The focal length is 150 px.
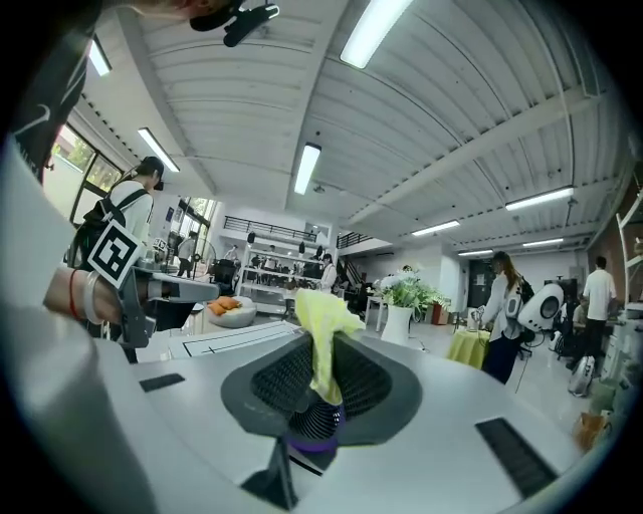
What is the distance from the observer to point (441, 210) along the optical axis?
9.310 feet

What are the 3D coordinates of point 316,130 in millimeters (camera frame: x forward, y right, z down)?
(1641, -117, -1677)

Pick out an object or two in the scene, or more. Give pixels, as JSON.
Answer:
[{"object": "cloth", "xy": [319, 340]}, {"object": "fan", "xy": [313, 428]}]

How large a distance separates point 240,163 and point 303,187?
1.35 metres

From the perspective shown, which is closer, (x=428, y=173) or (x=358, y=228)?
(x=428, y=173)

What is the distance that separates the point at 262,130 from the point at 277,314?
11.518 ft

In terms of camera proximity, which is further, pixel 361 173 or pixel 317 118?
pixel 361 173

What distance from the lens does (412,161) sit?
1852 millimetres

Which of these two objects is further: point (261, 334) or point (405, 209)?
point (405, 209)

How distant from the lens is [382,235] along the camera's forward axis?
4768 millimetres

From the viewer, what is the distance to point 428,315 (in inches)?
167.69

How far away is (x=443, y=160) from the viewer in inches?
62.31

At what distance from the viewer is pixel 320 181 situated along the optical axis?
2.80 metres

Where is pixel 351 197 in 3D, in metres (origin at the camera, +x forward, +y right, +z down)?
(3.235, 0.566, -1.349)

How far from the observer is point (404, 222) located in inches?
150.78

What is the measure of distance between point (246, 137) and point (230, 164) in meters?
0.88

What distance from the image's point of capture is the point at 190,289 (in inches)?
6.48

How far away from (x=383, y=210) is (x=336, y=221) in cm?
138.4
